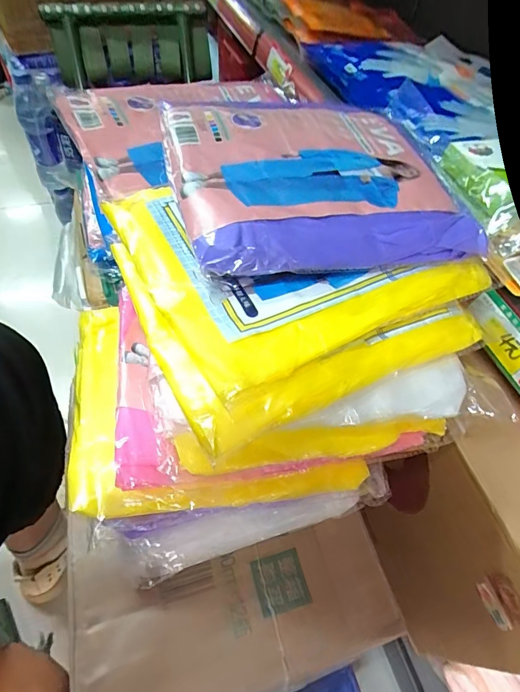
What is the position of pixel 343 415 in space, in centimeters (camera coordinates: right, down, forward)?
(5.3, 4.5, 24.8)

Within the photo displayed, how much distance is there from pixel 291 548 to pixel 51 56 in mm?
986

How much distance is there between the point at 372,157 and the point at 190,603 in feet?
1.249

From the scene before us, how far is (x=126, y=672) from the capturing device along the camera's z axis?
272 mm

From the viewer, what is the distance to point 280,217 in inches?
9.72

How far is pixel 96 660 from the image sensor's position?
27.5cm

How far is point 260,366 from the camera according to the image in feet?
0.706

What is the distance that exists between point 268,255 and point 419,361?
0.408 ft

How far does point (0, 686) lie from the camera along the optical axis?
0.252 meters

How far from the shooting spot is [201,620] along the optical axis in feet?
0.964

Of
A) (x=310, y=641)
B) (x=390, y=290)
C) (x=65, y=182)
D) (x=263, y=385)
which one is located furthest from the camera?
(x=65, y=182)

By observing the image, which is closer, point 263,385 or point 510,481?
point 263,385

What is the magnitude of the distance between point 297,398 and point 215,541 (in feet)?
0.532

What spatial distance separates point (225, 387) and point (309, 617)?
217 mm

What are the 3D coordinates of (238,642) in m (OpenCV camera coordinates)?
(-0.016, 0.220, 0.287)

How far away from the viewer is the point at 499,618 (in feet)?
1.067

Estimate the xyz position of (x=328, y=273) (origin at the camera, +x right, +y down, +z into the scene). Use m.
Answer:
(0.045, -0.048, 0.254)

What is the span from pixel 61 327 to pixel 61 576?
129.1 centimetres

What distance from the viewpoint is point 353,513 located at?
0.344m

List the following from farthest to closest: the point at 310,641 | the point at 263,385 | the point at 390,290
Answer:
the point at 310,641 > the point at 390,290 > the point at 263,385

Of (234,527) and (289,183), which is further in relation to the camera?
(234,527)

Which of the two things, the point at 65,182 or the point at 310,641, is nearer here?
the point at 310,641

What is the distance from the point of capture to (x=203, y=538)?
11.89 inches
